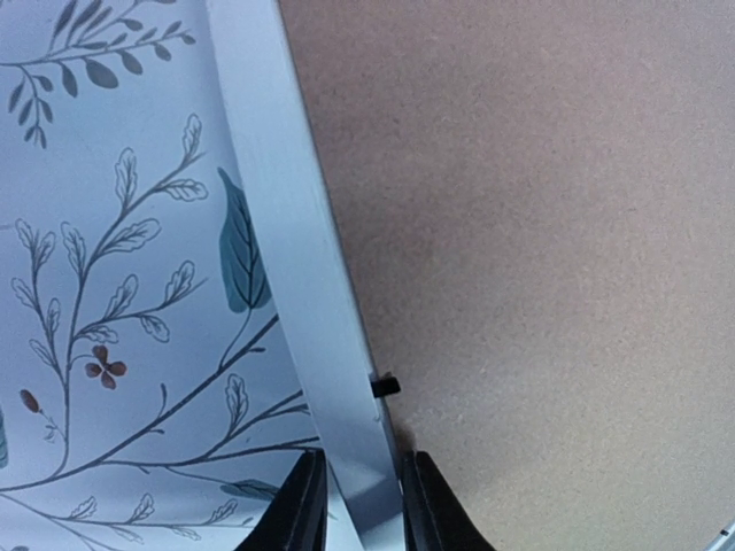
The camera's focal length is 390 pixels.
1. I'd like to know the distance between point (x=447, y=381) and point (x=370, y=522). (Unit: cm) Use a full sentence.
The distance of point (x=447, y=381) from point (x=370, y=522) is about 4.3 cm.
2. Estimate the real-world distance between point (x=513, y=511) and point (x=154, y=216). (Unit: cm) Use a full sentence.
Going straight from point (x=513, y=511) to point (x=154, y=216) covers 13.8 cm.
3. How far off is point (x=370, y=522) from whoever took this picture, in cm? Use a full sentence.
Seen from the camera, point (x=370, y=522) lies at a depth of 8.8 cm.
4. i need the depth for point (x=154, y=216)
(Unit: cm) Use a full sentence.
The z-distance from the camera to point (x=154, y=216) is 8.7 cm.
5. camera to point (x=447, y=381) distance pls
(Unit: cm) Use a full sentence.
The depth of point (x=447, y=381) is 9.6 cm.
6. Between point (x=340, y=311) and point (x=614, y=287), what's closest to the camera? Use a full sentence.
Of point (x=340, y=311) and point (x=614, y=287), the one in front from the camera's view is point (x=340, y=311).
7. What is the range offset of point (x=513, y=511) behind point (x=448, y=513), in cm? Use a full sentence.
Seen from the camera, point (x=513, y=511) lies further off than point (x=448, y=513) by about 4.2 cm.
